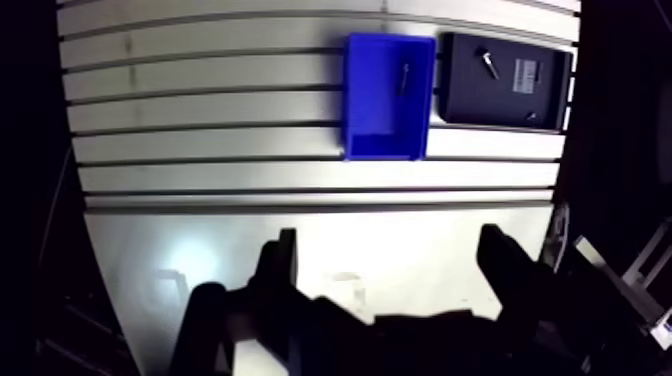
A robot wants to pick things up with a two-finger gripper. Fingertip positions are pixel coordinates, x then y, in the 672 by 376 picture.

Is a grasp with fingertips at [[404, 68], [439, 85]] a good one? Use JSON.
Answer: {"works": true}

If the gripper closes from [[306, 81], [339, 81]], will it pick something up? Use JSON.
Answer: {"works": false, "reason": "misses"}

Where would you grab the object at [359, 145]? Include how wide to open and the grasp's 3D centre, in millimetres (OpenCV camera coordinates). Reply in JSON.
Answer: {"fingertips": [[335, 67], [360, 82]], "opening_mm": 36, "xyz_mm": [32, -141, 448]}

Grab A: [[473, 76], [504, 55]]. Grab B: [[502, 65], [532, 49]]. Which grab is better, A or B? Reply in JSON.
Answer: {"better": "A", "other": "misses"}

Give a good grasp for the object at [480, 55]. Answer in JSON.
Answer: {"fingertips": [[479, 71], [498, 58]]}

